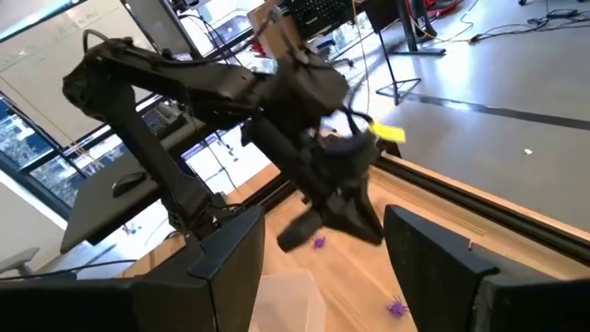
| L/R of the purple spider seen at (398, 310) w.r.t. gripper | Right. |
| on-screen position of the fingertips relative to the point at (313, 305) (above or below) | Above. |
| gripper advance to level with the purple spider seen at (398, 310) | 8.0 in. |
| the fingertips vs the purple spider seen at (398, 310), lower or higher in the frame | Higher. |
